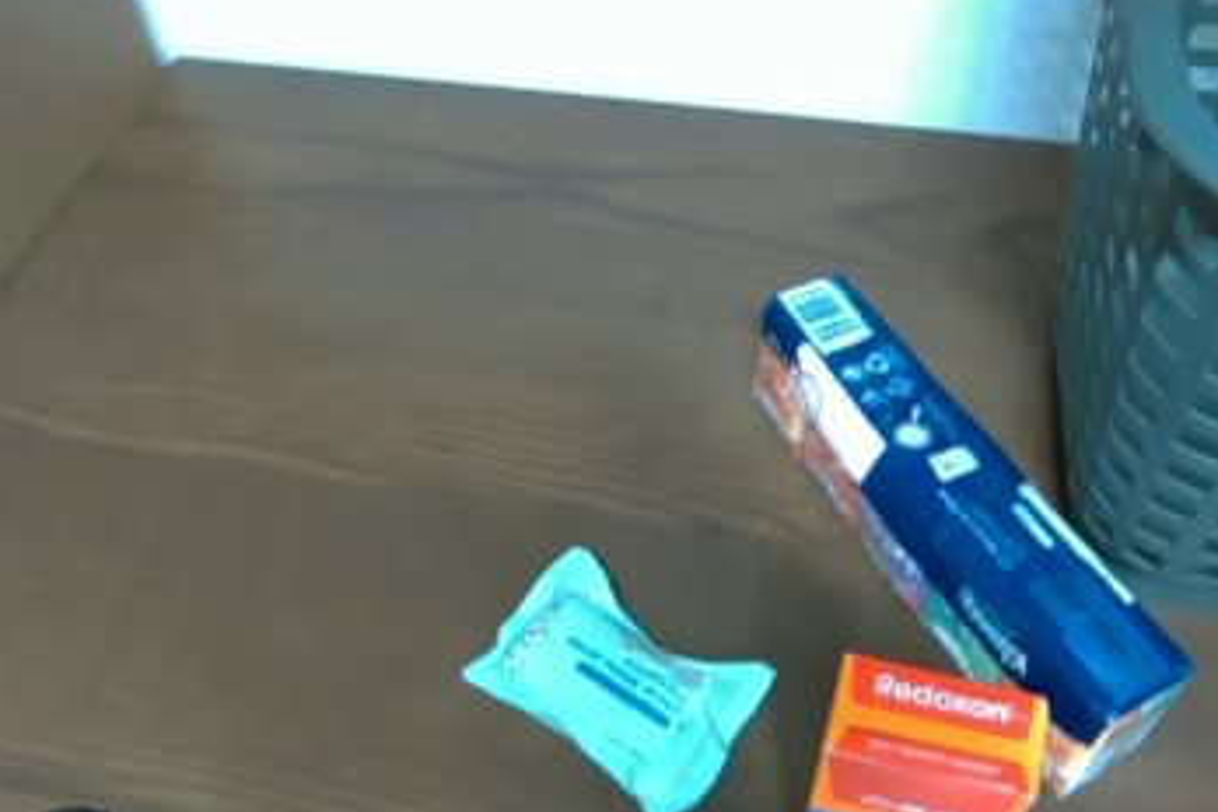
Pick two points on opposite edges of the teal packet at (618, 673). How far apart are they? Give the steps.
Physical size: about 11.9 cm
Edges: (524, 599), (725, 757)
Apparent size = sqrt((725 - 524)^2 + (757 - 599)^2) = 256 px
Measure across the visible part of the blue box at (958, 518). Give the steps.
Physical size: about 8.0 cm
Edges: (886, 575), (1018, 472)
Apparent size = sqrt((1018 - 886)^2 + (575 - 472)^2) = 167 px
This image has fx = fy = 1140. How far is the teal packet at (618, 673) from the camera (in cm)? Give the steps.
Distance = focal length * physical size / apparent size = 1140 * 11.9 / 256 = 53.0 cm
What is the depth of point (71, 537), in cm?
59.0
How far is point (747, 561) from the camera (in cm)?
57.6
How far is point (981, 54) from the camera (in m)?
0.731
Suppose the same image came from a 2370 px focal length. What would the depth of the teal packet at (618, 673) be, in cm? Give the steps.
Distance = focal length * physical size / apparent size = 2370 * 11.9 / 256 = 110.2 cm
